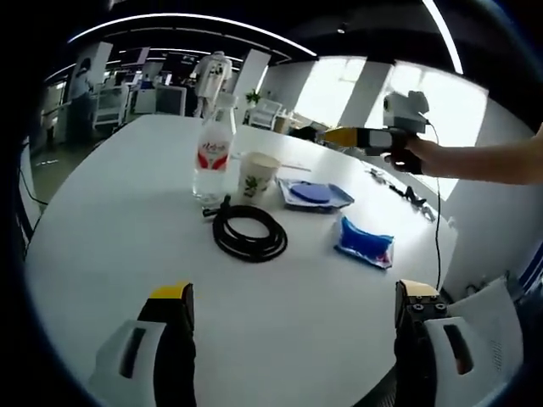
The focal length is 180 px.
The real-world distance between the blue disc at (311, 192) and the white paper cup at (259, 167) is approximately 187 millimetres.
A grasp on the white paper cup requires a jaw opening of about 57 millimetres.
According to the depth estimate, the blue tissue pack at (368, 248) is 323 millimetres from the camera.
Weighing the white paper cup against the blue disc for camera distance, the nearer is the white paper cup.
